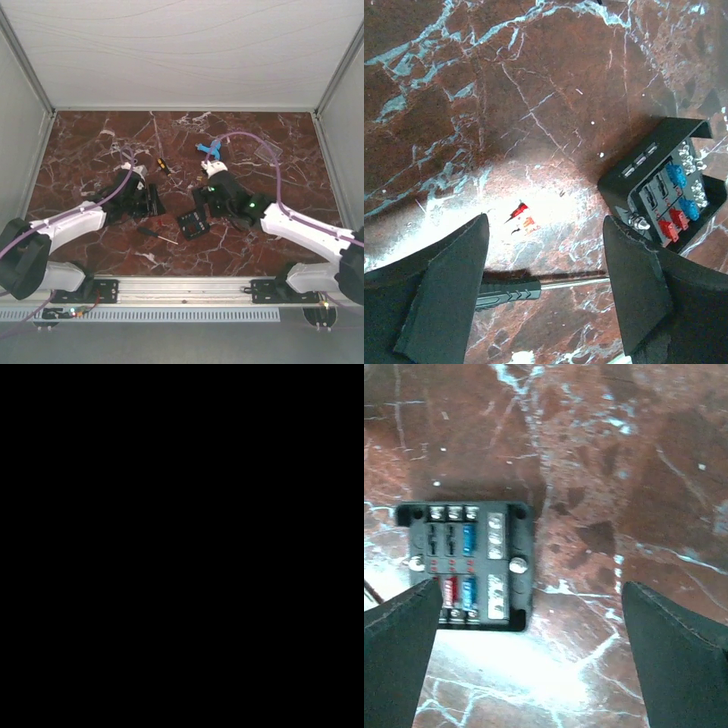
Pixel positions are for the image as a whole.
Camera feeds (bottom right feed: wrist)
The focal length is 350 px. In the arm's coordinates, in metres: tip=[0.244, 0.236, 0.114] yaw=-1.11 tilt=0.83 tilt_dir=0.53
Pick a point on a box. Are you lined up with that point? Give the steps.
Box: at (481, 566)
Going straight down, the gripper lands at: (538, 562)
Error right in the picture: about -0.036 m
Error up in the picture: about 0.000 m
Picture right, in the arm's axes = (cos(yaw), sin(yaw)) = (cos(-1.11), sin(-1.11)) = (0.445, -0.896)
Picture up, in the arm's axes = (-sin(yaw), cos(yaw)) = (0.896, 0.445)
Move = error right * picture right + error up * picture up = -0.036 * (0.445, -0.896) + 0.000 * (0.896, 0.445) = (-0.016, 0.032) m
New position = tip + move = (0.244, 0.236) + (-0.016, 0.032) = (0.228, 0.268) m
Distance to move = sqrt((-0.016)^2 + 0.032^2) = 0.036 m
Lined up (within 0.02 m)? 0.036 >= 0.02, so no
